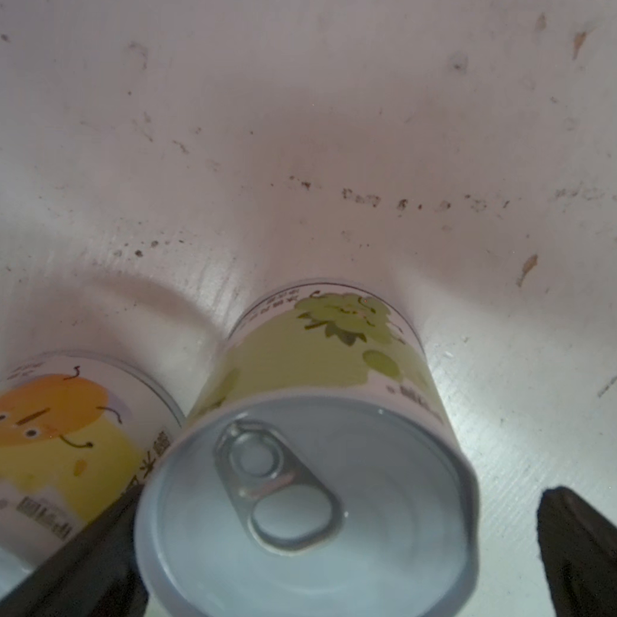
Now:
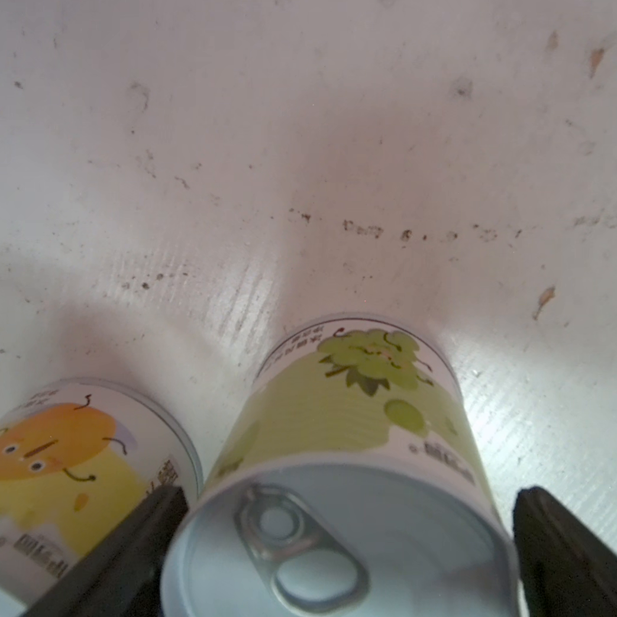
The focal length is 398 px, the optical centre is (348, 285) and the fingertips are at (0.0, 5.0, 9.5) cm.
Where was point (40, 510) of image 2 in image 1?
[39, 475]
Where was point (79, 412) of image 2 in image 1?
[69, 382]
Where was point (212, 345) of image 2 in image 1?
[207, 313]
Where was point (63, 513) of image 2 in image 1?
[62, 478]
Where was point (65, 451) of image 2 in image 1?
[59, 419]
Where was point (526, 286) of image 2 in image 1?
[512, 254]
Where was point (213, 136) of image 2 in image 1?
[214, 101]
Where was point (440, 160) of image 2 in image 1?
[436, 132]
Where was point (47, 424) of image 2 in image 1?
[37, 394]
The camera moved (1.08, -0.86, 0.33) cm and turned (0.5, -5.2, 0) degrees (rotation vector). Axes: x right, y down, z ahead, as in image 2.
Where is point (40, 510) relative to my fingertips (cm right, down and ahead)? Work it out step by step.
Match in image 1: (39, 475)
Lens distortion: small
Without the rotation = (39, 475) rotated by (-0.5, 5.2, 0) degrees = (92, 467)
Disparity in x = 92 - 40 = 52 px
Pixels from centre = 92 - 348 = -256 px
Depth = (focal length · move right - pixels from centre · move ahead) / disparity = (398 · 1.08 - (-256) · 0.33) / 52 = (429.84 - (-84.48)) / 52 = 514.32 / 52 = 9.9 cm
Right of the camera ≈ -7.7 cm
Down from the camera ≈ 5.3 cm
From the fingertips = (right, down, depth) - fingertips = (-7.7, 5.3, 9.9) - (0.0, 5.0, 9.5) = (-7.7, 0.3, 0.4) cm
Between the fingers? no
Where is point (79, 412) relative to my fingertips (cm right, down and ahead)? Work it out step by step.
Match in image 1: (69, 382)
Lens distortion: small
Without the rotation = (69, 382) rotated by (-0.5, 5.2, 0) degrees = (119, 380)
Disparity in x = 119 - 79 = 40 px
Pixels from centre = 119 - 348 = -229 px
Depth = (focal length · move right - pixels from centre · move ahead) / disparity = (398 · 1.08 - (-229) · 0.33) / 40 = (429.84 - (-75.57)) / 40 = 505.41 / 40 = 12.6 cm
Right of the camera ≈ -8.5 cm
Down from the camera ≈ 3.8 cm
From the fingertips = (right, down, depth) - fingertips = (-8.5, 3.8, 12.6) - (0.0, 5.0, 9.5) = (-8.5, -1.2, 3.1) cm
Between the fingers? no
